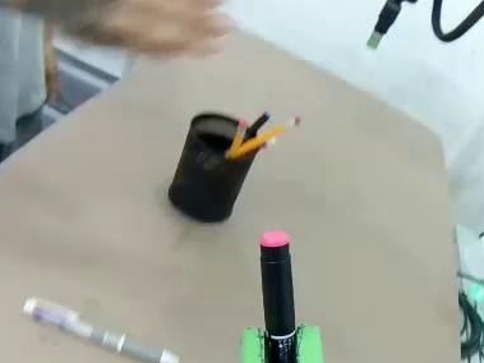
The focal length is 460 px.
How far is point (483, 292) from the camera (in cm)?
87.7
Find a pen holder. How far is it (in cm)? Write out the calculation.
Position in the image: (212, 168)
Opposite edges: (196, 219), (230, 117)
Apparent size = √((230 − 196)² + (219 − 117)²) = 108 px
True size ≈ 12.2 cm
Depth = focal length × true size ÷ apparent size = 460 × 12.2 ÷ 108 = 52.0 cm
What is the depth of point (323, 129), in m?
0.798
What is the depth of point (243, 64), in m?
0.870
